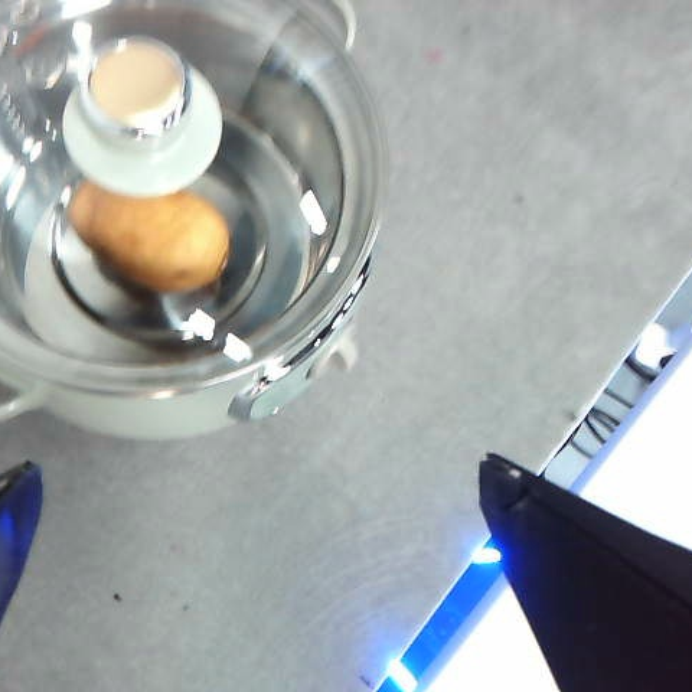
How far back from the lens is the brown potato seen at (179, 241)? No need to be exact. ~345 mm
